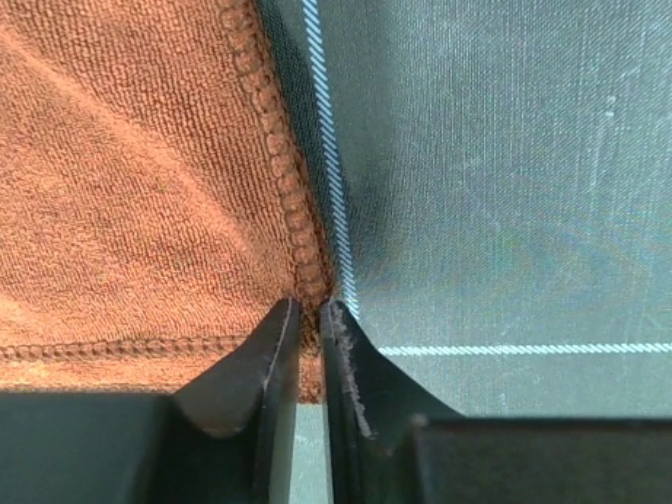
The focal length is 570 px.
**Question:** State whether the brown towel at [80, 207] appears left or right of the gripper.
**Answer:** left

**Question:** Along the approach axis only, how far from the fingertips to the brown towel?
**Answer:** 2.2 cm

